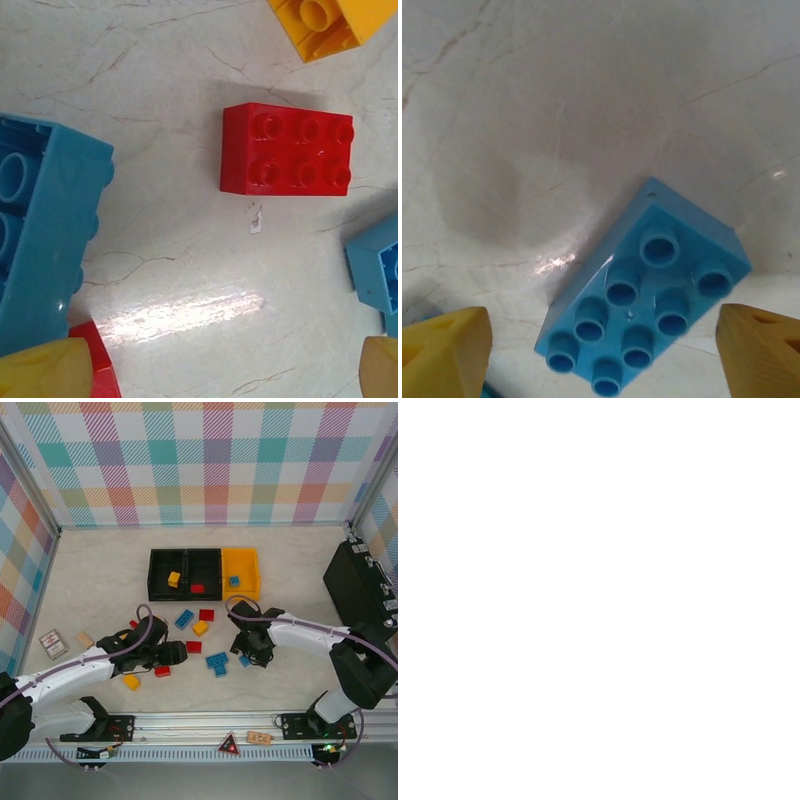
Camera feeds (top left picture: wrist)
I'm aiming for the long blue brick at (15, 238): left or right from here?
Left.
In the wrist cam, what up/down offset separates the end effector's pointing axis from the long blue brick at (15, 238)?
Up: 22 millimeters.
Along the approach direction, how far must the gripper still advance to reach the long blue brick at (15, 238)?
18 millimeters.
